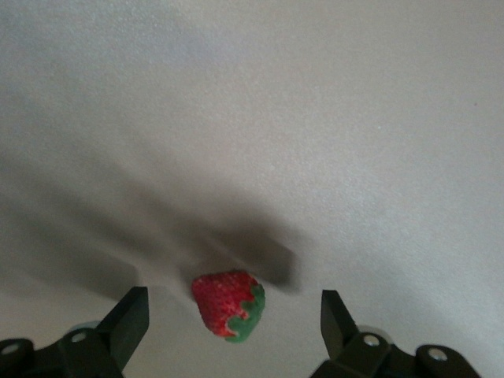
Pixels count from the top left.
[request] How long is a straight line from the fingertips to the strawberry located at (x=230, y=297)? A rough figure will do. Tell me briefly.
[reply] The Euclidean distance from the gripper fingertips to the strawberry located at (x=230, y=297) is 4 centimeters.
